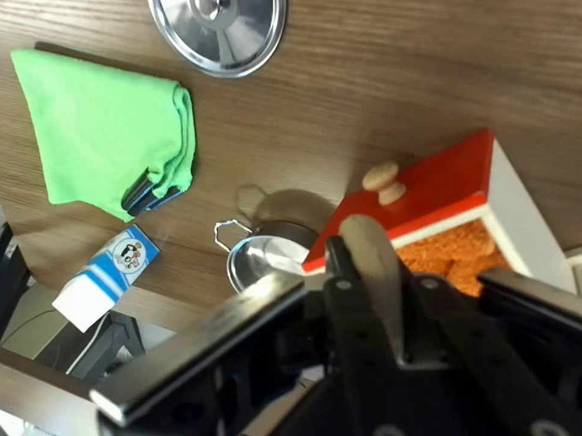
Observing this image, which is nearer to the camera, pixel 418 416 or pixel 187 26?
pixel 418 416

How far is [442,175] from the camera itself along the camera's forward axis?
0.851 ft

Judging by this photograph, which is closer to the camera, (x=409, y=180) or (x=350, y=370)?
(x=350, y=370)

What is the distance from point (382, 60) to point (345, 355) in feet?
0.76

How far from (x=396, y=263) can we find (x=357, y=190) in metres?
0.20

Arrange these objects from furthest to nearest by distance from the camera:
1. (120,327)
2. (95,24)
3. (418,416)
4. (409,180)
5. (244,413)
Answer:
(120,327) → (95,24) → (409,180) → (244,413) → (418,416)

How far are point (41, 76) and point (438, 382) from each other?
37.9 cm

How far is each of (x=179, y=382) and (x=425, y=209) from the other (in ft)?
0.57

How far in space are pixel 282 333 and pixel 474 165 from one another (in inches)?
6.84

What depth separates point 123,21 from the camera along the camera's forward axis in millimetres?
322

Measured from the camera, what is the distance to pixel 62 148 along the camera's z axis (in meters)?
0.40

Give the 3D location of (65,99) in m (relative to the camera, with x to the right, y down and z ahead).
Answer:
(-0.185, -0.098, 0.365)

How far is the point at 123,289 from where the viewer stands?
0.41m

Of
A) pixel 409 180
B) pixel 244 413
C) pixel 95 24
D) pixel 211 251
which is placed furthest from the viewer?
pixel 211 251

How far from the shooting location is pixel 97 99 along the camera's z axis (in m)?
0.36

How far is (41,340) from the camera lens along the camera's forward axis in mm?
1670

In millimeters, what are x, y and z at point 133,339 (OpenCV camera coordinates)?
(-684, 529, 1931)

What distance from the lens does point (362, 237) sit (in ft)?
0.51

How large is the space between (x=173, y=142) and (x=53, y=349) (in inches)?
63.13

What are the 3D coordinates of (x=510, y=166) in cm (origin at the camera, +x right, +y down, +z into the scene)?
(13.9, -3.2, 28.1)

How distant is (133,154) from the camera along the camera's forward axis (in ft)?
1.25

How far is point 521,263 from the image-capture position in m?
0.22

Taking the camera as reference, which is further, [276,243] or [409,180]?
[276,243]
